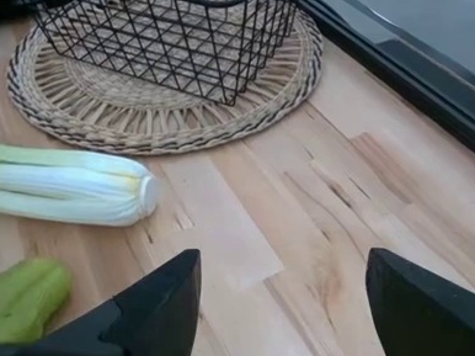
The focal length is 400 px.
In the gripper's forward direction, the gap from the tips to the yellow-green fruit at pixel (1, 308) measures 4in.
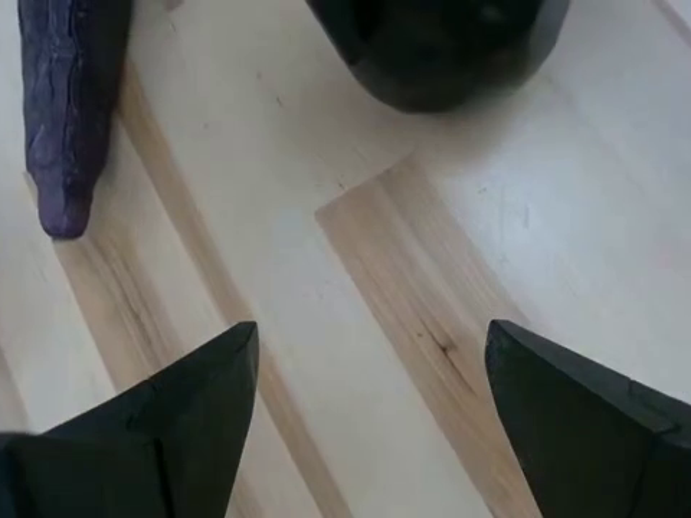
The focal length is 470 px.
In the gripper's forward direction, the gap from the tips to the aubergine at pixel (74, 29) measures 3in.
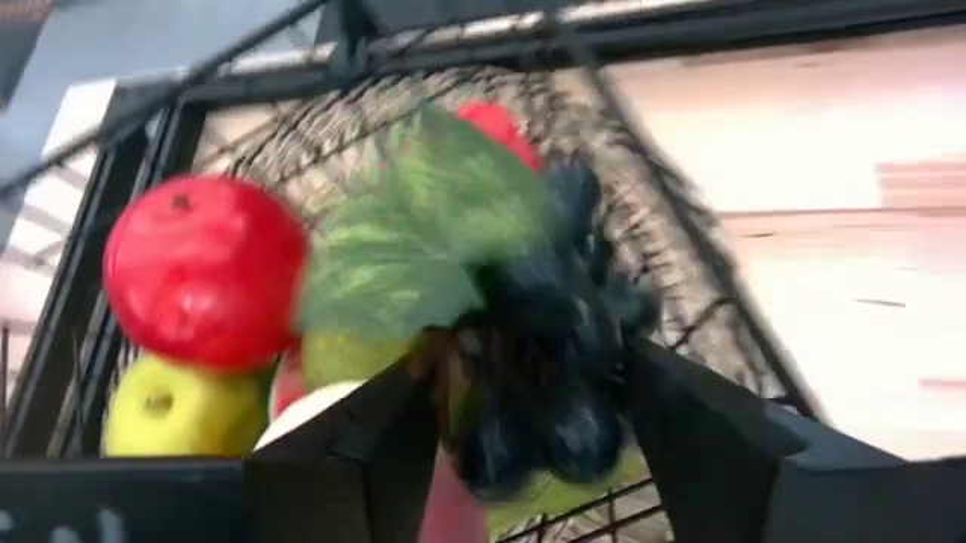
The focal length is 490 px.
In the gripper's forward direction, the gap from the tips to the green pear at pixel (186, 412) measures 3in.
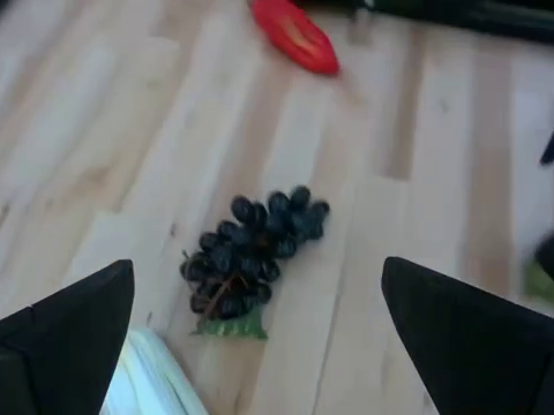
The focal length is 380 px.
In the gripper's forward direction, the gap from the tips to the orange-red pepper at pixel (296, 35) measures 13in.
